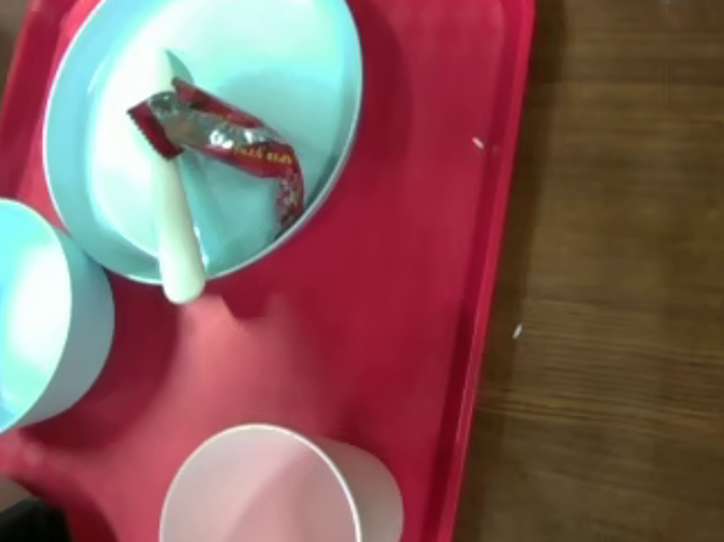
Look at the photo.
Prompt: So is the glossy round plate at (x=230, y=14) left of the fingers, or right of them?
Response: Left.

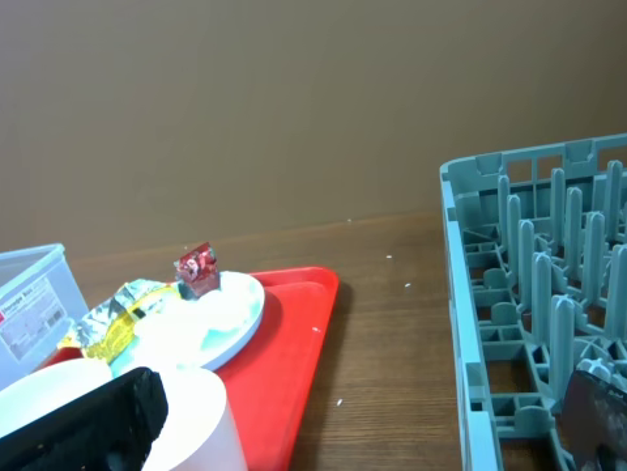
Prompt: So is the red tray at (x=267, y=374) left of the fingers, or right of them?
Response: Left.

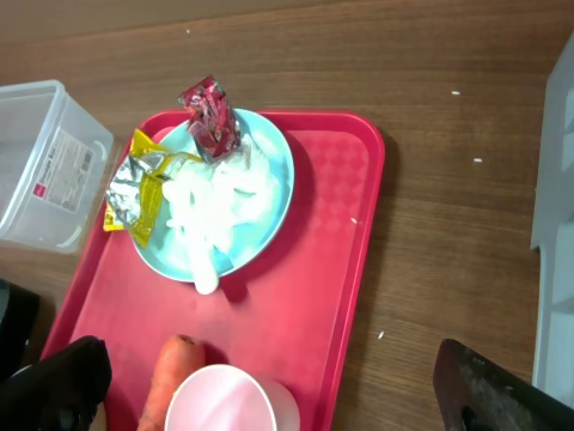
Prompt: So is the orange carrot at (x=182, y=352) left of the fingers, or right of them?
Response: Left.

